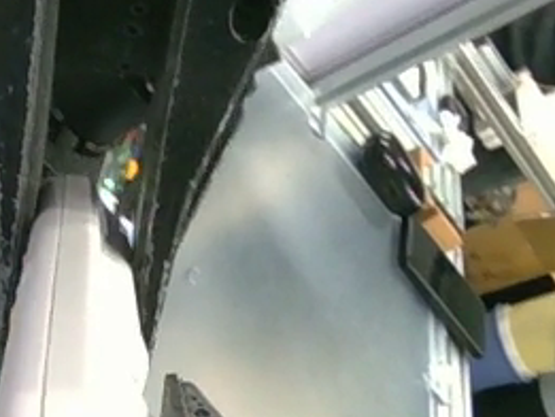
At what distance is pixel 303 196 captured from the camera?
0.806 metres

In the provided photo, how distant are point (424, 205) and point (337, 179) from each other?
13.5 centimetres

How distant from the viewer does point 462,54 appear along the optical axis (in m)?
1.375

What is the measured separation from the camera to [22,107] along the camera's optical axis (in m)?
0.170

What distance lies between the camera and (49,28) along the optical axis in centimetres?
16.9

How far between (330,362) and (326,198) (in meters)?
0.170

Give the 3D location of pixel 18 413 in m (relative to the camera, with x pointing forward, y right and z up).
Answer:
(0.102, -0.030, -0.024)

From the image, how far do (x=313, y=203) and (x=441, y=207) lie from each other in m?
0.303

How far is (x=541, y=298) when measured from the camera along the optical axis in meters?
3.093

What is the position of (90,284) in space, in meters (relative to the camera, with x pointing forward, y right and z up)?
(0.133, -0.028, -0.011)

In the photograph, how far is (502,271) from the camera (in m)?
2.988

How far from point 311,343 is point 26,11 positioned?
575 millimetres

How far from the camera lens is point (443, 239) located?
1.032 m

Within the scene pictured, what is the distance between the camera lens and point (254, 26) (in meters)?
0.175

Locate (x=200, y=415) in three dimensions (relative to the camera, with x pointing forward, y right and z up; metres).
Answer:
(0.126, -0.011, -0.029)

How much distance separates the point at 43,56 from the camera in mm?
170
